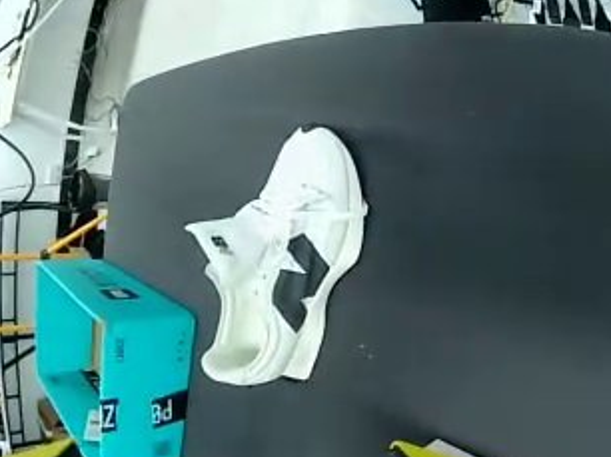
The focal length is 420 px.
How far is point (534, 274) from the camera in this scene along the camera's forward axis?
1.060ft

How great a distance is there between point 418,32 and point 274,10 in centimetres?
151.5

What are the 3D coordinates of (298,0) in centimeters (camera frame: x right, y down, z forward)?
(1.1, -97.2, 160.7)

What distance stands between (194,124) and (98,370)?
24.56 inches

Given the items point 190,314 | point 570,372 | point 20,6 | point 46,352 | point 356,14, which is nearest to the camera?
point 570,372

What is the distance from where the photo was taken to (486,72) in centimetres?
35.9

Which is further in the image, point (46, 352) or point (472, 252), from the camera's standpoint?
point (46, 352)

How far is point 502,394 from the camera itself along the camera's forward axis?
328 mm

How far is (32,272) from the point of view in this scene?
2762mm

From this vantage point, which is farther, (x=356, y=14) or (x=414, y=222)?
(x=356, y=14)

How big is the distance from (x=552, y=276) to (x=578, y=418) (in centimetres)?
12.2

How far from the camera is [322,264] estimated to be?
42.5 centimetres

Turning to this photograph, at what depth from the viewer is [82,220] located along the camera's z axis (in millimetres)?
2742

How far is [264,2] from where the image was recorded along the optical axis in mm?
1744

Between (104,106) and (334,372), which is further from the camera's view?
(104,106)

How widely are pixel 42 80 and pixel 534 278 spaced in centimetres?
349.0

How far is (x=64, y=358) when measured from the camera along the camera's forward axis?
0.83 metres

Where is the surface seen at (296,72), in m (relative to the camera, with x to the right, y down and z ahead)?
(-0.005, -0.199, 0.513)

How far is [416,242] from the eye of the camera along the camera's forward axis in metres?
0.40

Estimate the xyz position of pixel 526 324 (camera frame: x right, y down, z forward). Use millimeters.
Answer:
(195, 73, 323)

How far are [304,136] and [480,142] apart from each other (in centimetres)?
17.5

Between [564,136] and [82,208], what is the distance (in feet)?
8.93

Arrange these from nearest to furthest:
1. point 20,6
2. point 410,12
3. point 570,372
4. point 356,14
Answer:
point 570,372 < point 410,12 < point 356,14 < point 20,6
